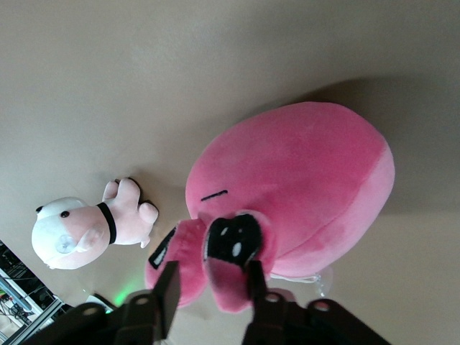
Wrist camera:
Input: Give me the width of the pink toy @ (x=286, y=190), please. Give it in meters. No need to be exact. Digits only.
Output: 0.12
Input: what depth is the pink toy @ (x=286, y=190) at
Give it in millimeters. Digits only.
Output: 173
